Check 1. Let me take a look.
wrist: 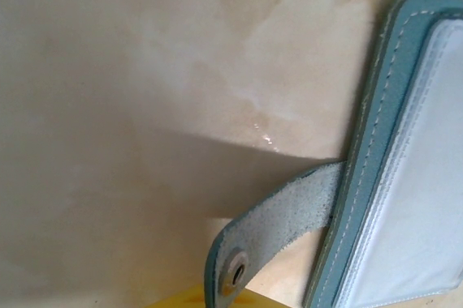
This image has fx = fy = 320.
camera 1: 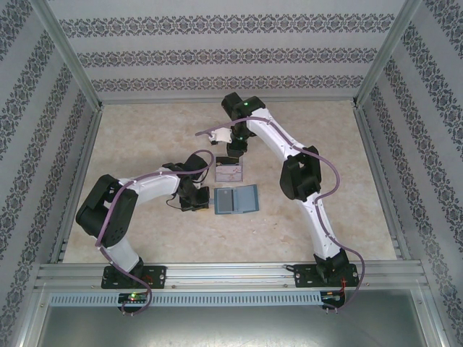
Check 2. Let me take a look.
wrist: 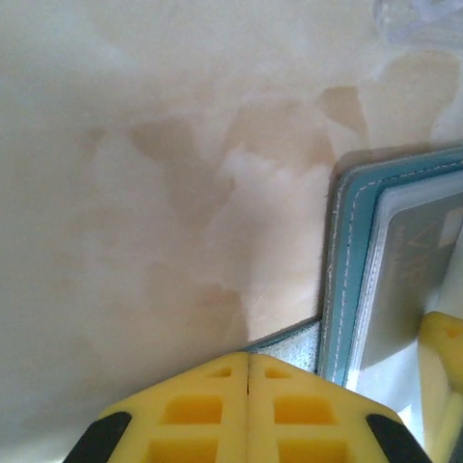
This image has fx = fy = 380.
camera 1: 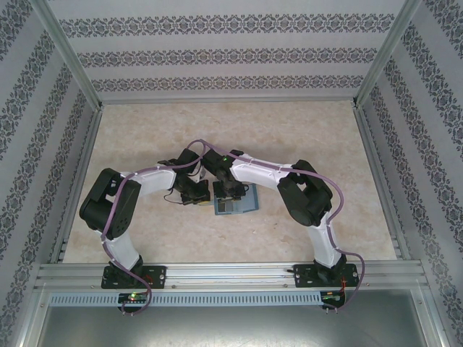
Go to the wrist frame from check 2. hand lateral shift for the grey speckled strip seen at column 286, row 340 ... right: 0.9 cm
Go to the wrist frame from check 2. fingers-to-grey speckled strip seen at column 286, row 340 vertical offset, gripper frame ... up: 0.6 cm
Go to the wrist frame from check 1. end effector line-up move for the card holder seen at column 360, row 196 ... right: 4.0 cm, up: 2.9 cm
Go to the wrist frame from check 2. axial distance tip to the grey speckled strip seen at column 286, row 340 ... 0.5 cm
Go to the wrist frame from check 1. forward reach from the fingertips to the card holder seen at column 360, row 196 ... 1.0 cm
